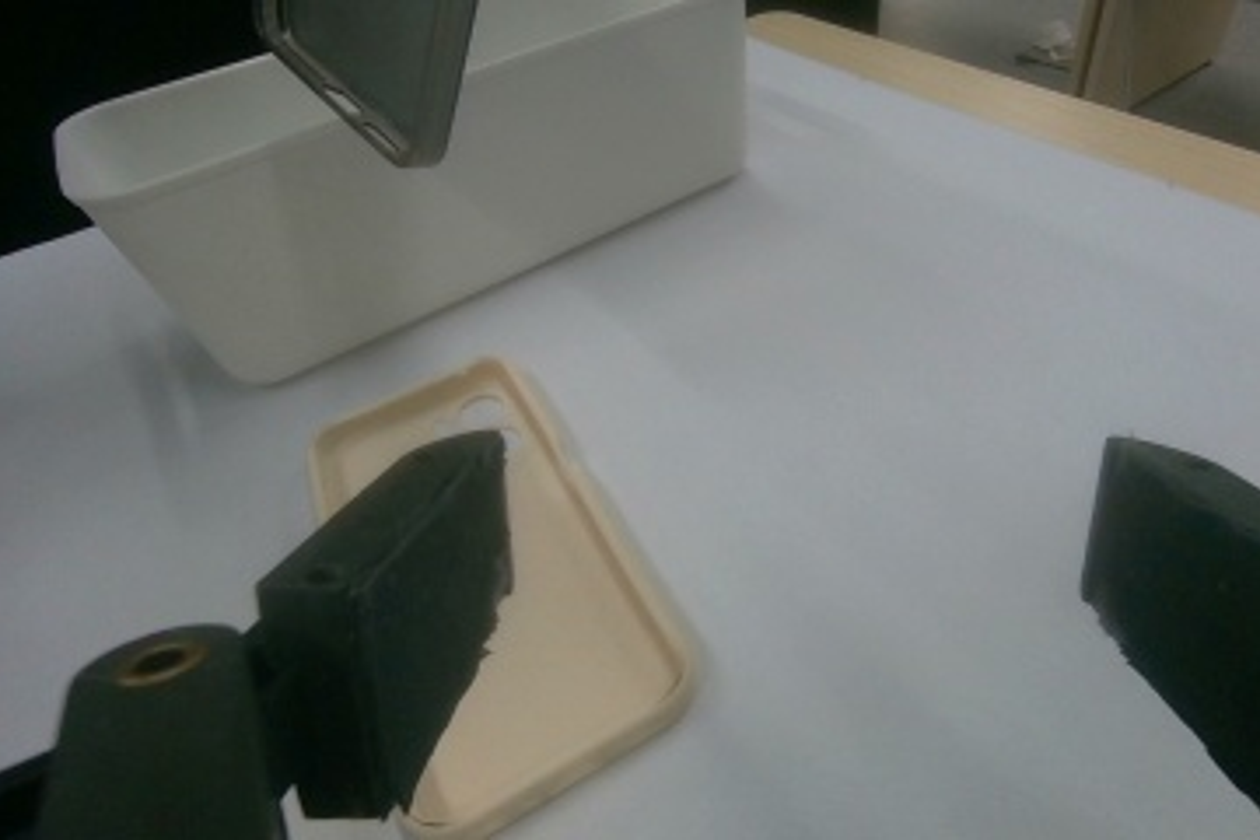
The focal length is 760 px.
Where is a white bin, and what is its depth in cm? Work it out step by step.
Position in the image: (302, 246)
Edges: (131, 259), (741, 76)
Span in the image = √((741 − 131)² + (259 − 76)²) = 637 px
Physical span ≈ 25.4 cm
Distance from the camera = focal length × physical span ÷ span in the image = 760 × 25.4 ÷ 637 = 30.3 cm
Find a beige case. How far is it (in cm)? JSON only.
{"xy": [586, 680], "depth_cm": 21.1}
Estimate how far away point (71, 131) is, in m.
0.293
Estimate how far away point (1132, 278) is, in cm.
31.1
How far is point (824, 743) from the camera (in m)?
0.195
